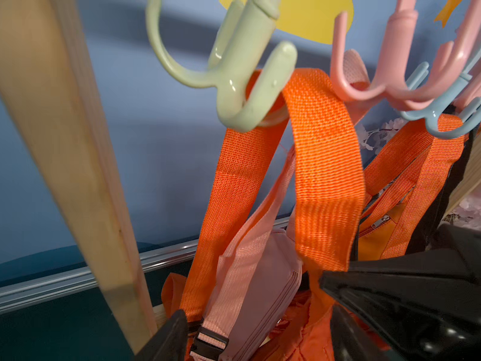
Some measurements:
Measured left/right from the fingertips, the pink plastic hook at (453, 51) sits 79 mm right.
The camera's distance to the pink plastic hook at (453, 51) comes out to 82 mm.
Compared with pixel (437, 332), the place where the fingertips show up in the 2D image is higher.
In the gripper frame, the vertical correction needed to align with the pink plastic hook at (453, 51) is 99 mm up.
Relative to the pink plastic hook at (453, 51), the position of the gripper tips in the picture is lower.
